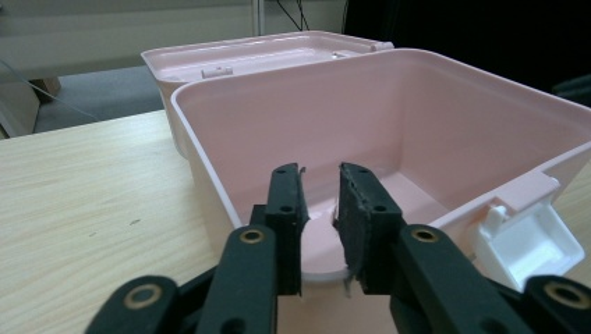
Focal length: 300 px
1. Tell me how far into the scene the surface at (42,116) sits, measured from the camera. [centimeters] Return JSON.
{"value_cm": 160.8}
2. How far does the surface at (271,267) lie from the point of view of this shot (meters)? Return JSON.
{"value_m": 0.059}
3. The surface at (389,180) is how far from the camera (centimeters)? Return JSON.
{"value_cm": 31.4}
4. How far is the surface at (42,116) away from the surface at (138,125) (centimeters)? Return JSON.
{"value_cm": 169.1}
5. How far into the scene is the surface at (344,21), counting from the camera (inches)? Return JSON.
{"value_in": 55.7}
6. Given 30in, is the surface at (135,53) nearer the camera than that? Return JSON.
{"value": false}
